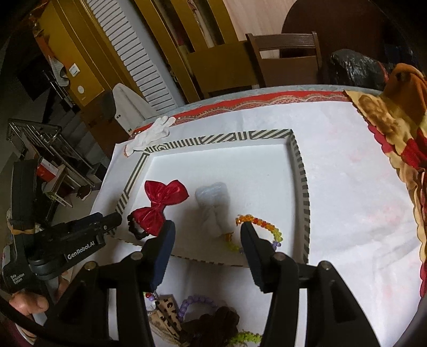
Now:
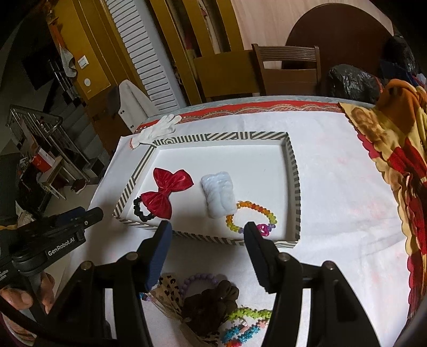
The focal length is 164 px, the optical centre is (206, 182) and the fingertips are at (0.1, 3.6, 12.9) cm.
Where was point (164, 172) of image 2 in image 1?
[156, 185]
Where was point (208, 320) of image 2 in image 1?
[207, 345]
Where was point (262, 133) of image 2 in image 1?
[262, 131]
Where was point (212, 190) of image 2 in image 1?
[207, 206]
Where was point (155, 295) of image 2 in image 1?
[152, 320]
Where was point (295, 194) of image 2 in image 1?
[304, 206]
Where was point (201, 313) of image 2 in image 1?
[199, 338]
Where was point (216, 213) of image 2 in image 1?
[212, 232]
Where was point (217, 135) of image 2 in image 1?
[213, 138]
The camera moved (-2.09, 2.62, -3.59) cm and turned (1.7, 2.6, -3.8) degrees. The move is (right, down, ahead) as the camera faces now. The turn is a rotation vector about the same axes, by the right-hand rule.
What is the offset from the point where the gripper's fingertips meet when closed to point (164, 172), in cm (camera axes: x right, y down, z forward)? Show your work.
Same point in image 1: (156, 185)
Lens distortion: small
Without the rotation = (156, 185) rotated by (-1.7, -2.6, 3.8) degrees = (147, 186)
Parallax in x = 147 - 164 = -17 px
Pixels from centre = 147 - 206 = -59 px
Depth = (focal length * move right - pixels from centre * move ahead) / parallax = (164 * (-2.09) - (-59) * (-3.59)) / (-17) = (-342.76 - 211.81) / (-17) = -554.57 / (-17) = 32.6 cm
Right of the camera: about -8.6 cm
Down from the camera: about -2.0 cm
Offset = (right, down, depth) - fingertips = (-8.6, -2.0, 32.6) - (0.1, 3.6, 12.9) = (-8.7, -5.6, 19.7) cm
Would closing now pinch that exact spot? no
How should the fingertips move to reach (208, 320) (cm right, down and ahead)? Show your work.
Same point in image 1: (207, 345)
Lens distortion: too large to triangulate
Depth by eye: about 15.4 cm
Right of the camera: about 0.3 cm
Down from the camera: about 17.7 cm
Offset = (right, down, depth) - fingertips = (0.3, 17.7, 15.4) - (0.1, 3.6, 12.9) = (0.2, 14.1, 2.5) cm
Would closing now pinch that exact spot? no
